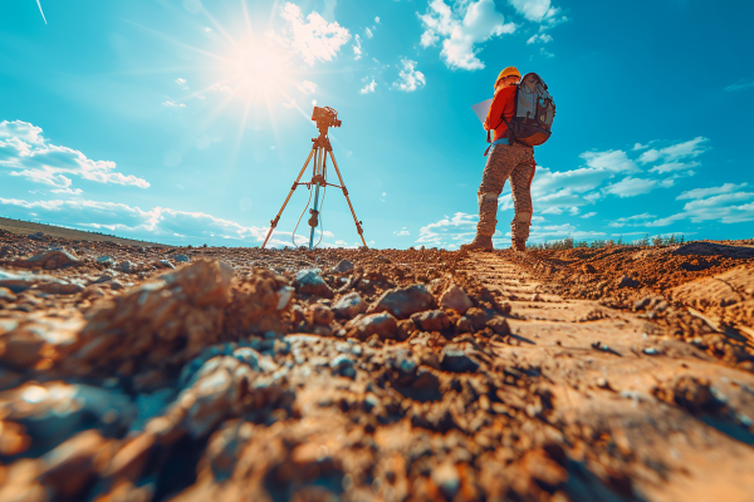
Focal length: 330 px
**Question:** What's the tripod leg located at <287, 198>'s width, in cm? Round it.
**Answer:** 4

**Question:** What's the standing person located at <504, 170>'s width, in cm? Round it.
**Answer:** 46

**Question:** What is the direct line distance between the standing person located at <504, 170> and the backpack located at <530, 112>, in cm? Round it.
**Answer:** 55

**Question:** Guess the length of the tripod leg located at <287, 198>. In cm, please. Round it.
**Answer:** 119

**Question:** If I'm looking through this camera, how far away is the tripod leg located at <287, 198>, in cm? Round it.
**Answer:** 353

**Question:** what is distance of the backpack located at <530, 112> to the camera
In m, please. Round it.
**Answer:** 3.01

